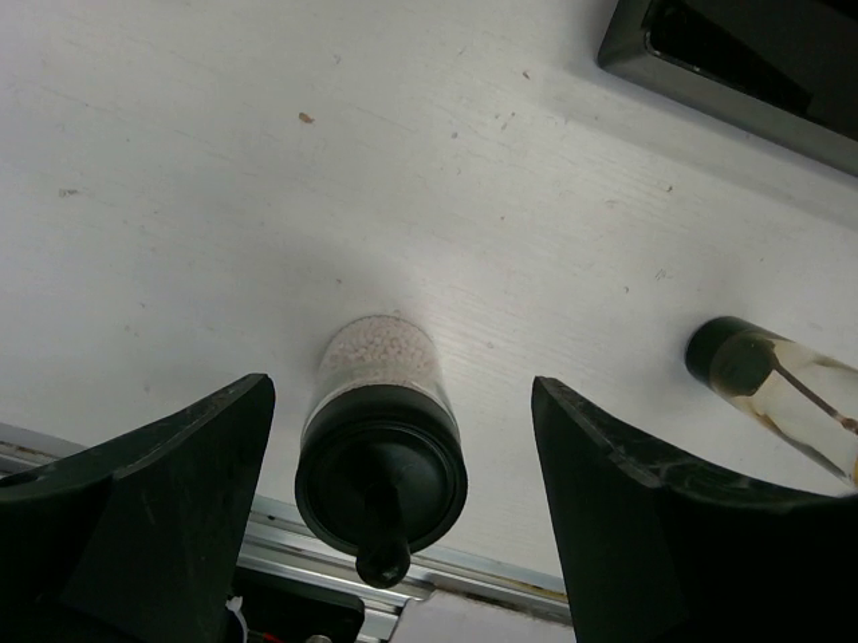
To be in line with the squat grain-filled bottle located at <382, 442>, the fingertips should slide 0.7 centimetres left.
